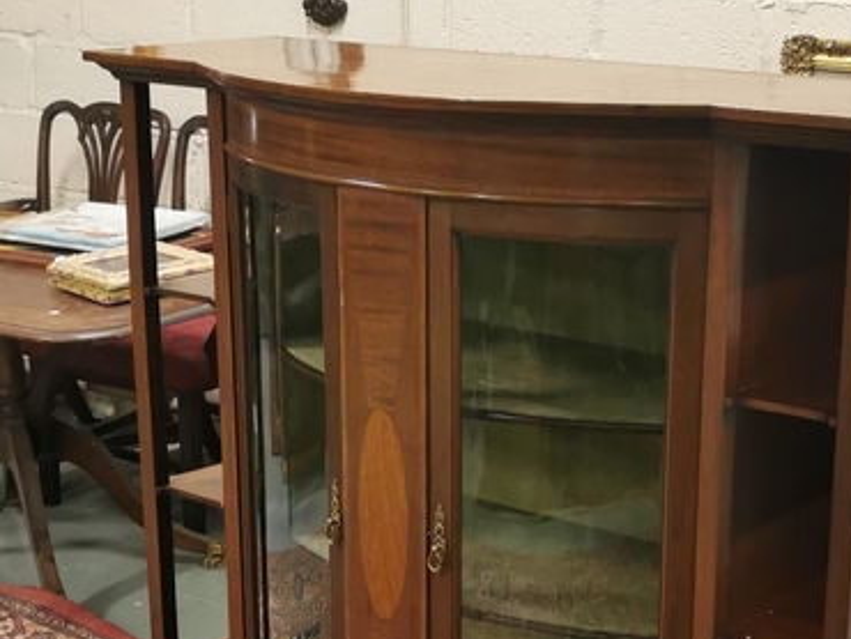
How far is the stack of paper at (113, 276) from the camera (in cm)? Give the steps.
Edge pixels: (55, 286), (212, 257)
Real span ~ 30.7 cm
Span in the image = sqrt((212 - 55)**2 + (286 - 257)**2) = 160 px
Focal length ~ 1670 px
Depth = focal length * real span / span in the image = 1670 * 30.7 / 160 = 320.4 cm
